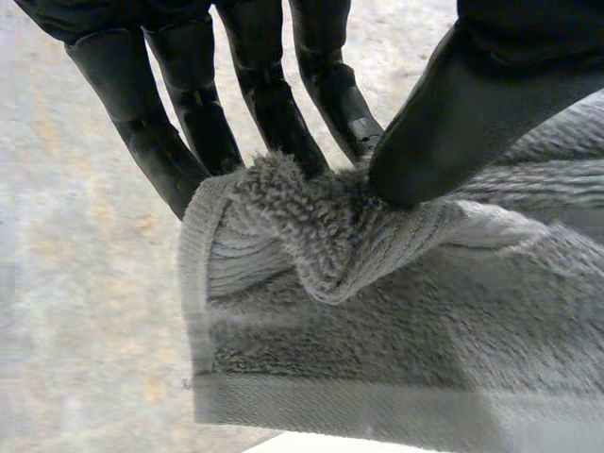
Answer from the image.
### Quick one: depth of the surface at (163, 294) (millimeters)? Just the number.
599

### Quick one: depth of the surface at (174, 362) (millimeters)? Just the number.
595

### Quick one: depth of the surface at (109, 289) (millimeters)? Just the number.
579

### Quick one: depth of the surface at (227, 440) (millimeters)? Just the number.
604

